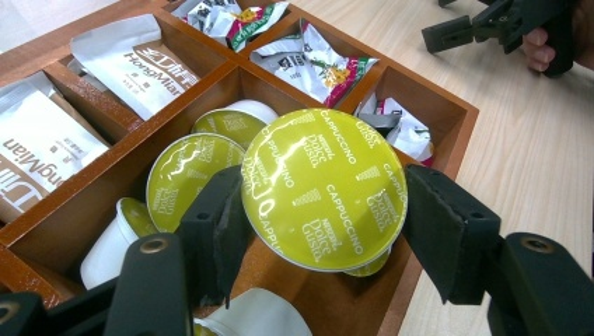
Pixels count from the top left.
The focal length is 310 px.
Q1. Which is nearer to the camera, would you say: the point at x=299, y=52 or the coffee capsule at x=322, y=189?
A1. coffee capsule at x=322, y=189

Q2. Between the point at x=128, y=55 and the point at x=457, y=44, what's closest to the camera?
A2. point at x=128, y=55

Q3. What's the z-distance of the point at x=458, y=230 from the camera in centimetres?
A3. 6.9

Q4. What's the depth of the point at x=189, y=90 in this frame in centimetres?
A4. 14.7

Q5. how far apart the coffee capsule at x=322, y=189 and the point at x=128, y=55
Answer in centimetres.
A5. 13.8

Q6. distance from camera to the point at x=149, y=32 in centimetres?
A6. 17.1

